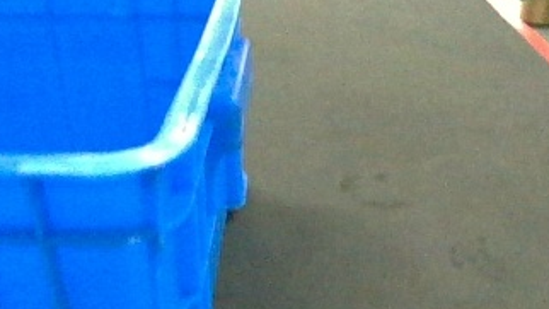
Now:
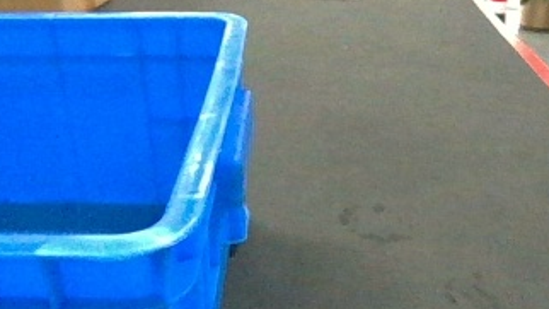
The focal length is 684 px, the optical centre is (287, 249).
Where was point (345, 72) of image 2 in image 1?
[344, 51]
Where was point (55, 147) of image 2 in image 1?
[47, 111]
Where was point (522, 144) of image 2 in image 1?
[525, 118]
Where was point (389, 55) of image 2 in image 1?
[389, 35]
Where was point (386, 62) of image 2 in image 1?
[386, 41]
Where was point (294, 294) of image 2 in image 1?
[293, 258]
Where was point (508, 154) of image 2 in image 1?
[512, 127]
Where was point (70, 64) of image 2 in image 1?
[63, 22]
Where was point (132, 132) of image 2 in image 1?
[126, 95]
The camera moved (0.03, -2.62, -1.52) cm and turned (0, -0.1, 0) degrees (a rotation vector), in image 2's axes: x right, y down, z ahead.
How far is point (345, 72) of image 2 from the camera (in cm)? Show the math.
In image 1: (344, 51)
Lens distortion: small
Without the rotation = (344, 51) rotated by (0, 0.1, 0) degrees = (345, 51)
Shift in y = 51 - 72 = -21 px
Pixels from centre = 51 - 249 = -198 px
Depth = (focal length * move down - pixels from centre * move ahead) / shift = (684 * (-2.62) - (-198) * (-1.52)) / (-21) = (-1792.08 - 300.96) / (-21) = -2093.04 / (-21) = 99.7 cm
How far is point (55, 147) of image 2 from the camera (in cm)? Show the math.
In image 1: (47, 111)
Lens distortion: small
Without the rotation = (47, 111) rotated by (0, 0.1, 0) degrees = (48, 111)
Shift in y = 111 - 147 = -36 px
Pixels from centre = 111 - 249 = -138 px
Depth = (focal length * move down - pixels from centre * move ahead) / shift = (684 * (-2.62) - (-138) * (-1.52)) / (-36) = (-1792.08 - 209.76) / (-36) = -2001.84 / (-36) = 55.6 cm
